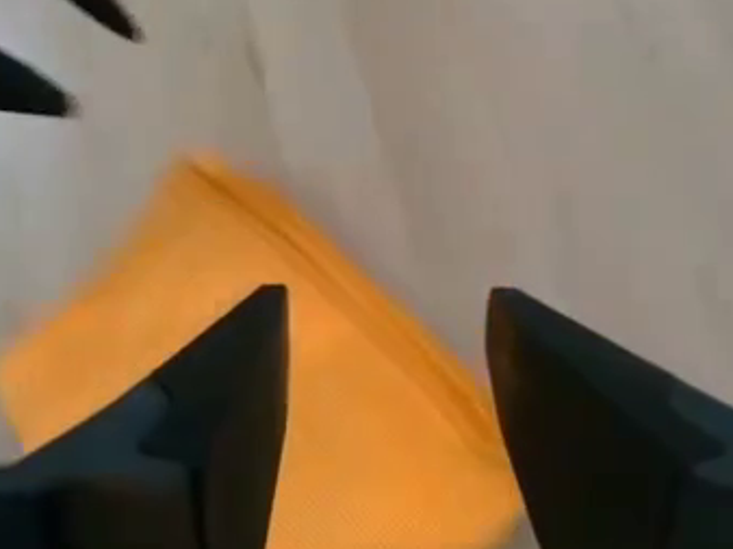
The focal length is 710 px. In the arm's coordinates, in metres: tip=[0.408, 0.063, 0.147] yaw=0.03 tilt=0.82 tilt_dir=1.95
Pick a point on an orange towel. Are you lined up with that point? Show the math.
Orange towel: at (395, 504)
Where the gripper would land if lowered vertically: (524, 423)
Offset right in the picture ≈ -0.045 m
Offset up in the picture ≈ -0.027 m
Picture right, in the arm's axes = (cos(yaw), sin(yaw)) = (cos(0.03), sin(0.03)) = (1.000, 0.030)
Picture up, in the arm's axes = (-sin(yaw), cos(yaw)) = (-0.030, 1.000)
Move = offset right × picture right + offset up × picture up = -0.045 × (1.000, 0.030) + (-0.027) × (-0.030, 1.000) = (-0.044, -0.028) m
New position = tip + move = (0.408, 0.063) + (-0.044, -0.028) = (0.364, 0.035) m
Length of the move = √((-0.044)² + (-0.028)²) = 0.052 m
Lined up (within 0.02 m)? 0.052 ≥ 0.02, so no
